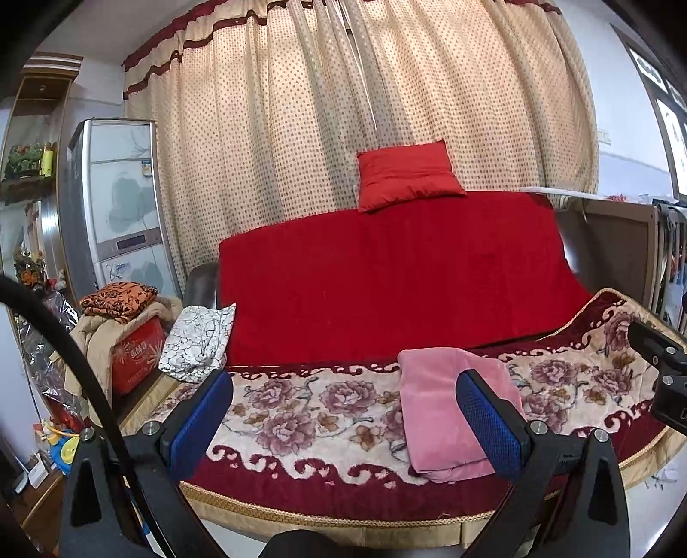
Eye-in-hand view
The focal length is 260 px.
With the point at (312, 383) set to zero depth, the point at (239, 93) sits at 30.4 cm.
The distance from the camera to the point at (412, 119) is 98.7 cm.
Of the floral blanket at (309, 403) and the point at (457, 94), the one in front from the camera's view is the floral blanket at (309, 403).
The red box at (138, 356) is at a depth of 67.1 cm.
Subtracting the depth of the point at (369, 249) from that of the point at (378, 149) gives 16.6 cm.
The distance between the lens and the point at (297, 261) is 94.0 cm.
